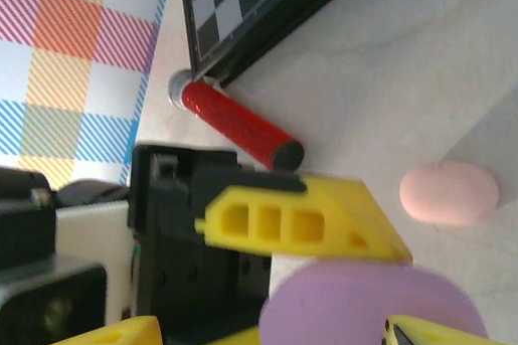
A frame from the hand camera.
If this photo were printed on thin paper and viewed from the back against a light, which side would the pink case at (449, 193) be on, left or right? left
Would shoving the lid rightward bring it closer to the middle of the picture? no
